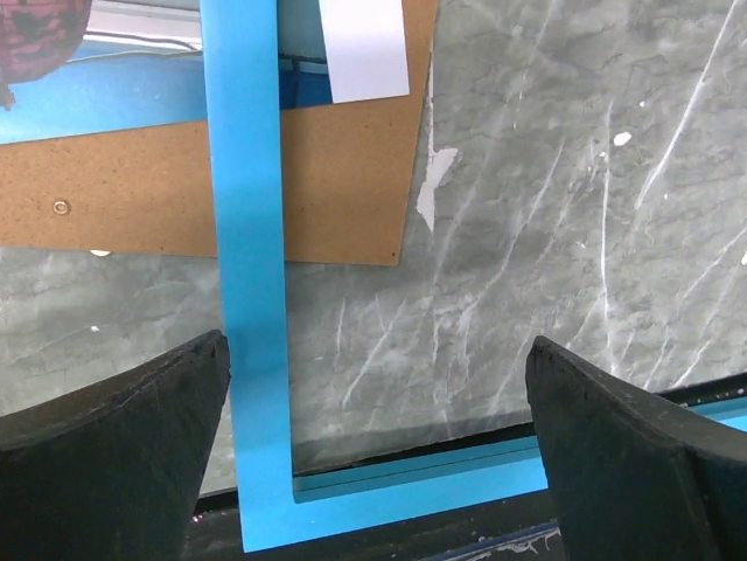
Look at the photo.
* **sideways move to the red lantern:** 10.2cm left.
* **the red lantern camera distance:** 13.7cm.
